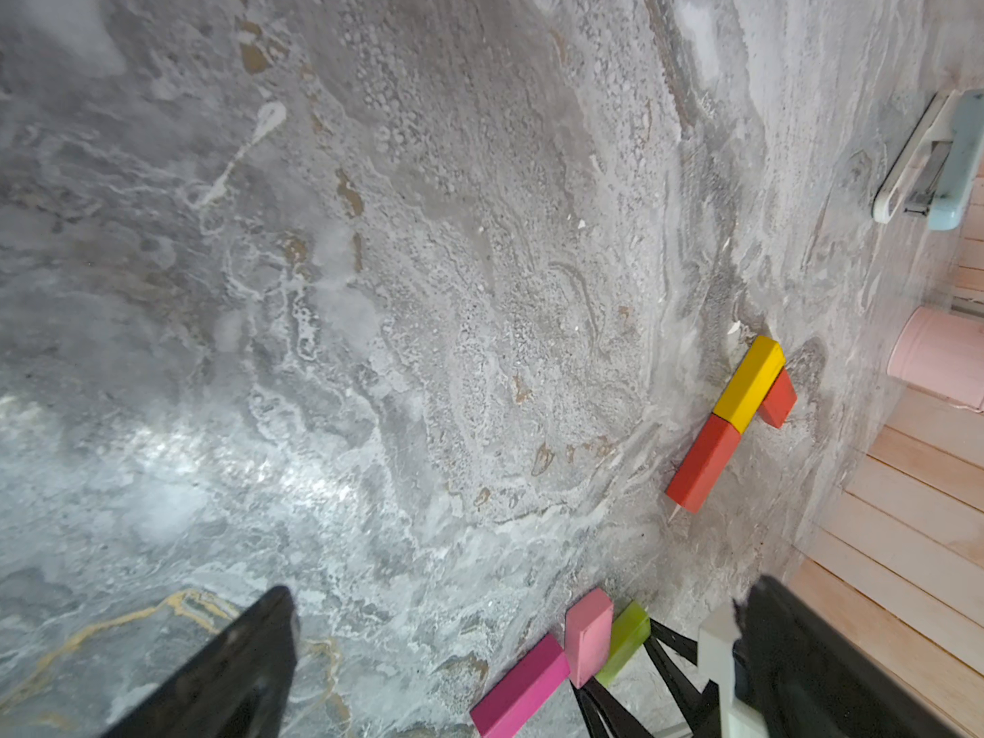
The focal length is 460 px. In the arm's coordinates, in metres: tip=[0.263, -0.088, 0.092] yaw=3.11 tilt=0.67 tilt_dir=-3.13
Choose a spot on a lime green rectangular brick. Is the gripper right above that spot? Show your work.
Lime green rectangular brick: pixel (631, 629)
Spot straight below the gripper: (376, 420)
Gap right in the picture ≈ 0.150 m
Gap up in the picture ≈ -0.224 m
Picture right, in the arm's axes = (cos(yaw), sin(yaw)) = (cos(3.11), sin(3.11)) = (-1.000, 0.032)
Picture up, in the arm's axes = (-sin(yaw), cos(yaw)) = (-0.032, -1.000)
Move = gap right × picture right + gap up × picture up = 0.150 × (-1.000, 0.032) + (-0.224) × (-0.032, -1.000) = (-0.143, 0.229) m
New position = tip + move = (0.263, -0.088) + (-0.143, 0.229) = (0.120, 0.141) m
Distance to move = √((-0.143)² + 0.229²) = 0.270 m
Lined up (within 0.02 m)? 0.270 ≥ 0.02, so no
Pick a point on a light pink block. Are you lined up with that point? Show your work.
Light pink block: pixel (590, 612)
Spot straight below the gripper: (376, 420)
Gap right in the picture ≈ 0.108 m
Gap up in the picture ≈ -0.174 m
Picture right, in the arm's axes = (cos(yaw), sin(yaw)) = (cos(3.11), sin(3.11)) = (-1.000, 0.032)
Picture up, in the arm's axes = (-sin(yaw), cos(yaw)) = (-0.032, -1.000)
Move = gap right × picture right + gap up × picture up = 0.108 × (-1.000, 0.032) + (-0.174) × (-0.032, -1.000) = (-0.102, 0.177) m
New position = tip + move = (0.263, -0.088) + (-0.102, 0.177) = (0.161, 0.089) m
Distance to move = √((-0.102)² + 0.177²) = 0.204 m
Lined up (within 0.02 m)? 0.204 ≥ 0.02, so no
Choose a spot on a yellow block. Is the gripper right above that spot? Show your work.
Yellow block: pixel (761, 363)
Spot straight below the gripper: (376, 420)
Gap right in the picture ≈ 0.247 m
Gap up in the picture ≈ -0.054 m (measured parallel to the ground, though from here the point appears above the landing spot)
Picture right, in the arm's axes = (cos(yaw), sin(yaw)) = (cos(3.11), sin(3.11)) = (-1.000, 0.032)
Picture up, in the arm's axes = (-sin(yaw), cos(yaw)) = (-0.032, -1.000)
Move = gap right × picture right + gap up × picture up = 0.247 × (-1.000, 0.032) + (-0.054) × (-0.032, -1.000) = (-0.245, 0.062) m
New position = tip + move = (0.263, -0.088) + (-0.245, 0.062) = (0.018, -0.026) m
Distance to move = √((-0.245)² + 0.062²) = 0.253 m
Lined up (within 0.02 m)? 0.253 ≥ 0.02, so no
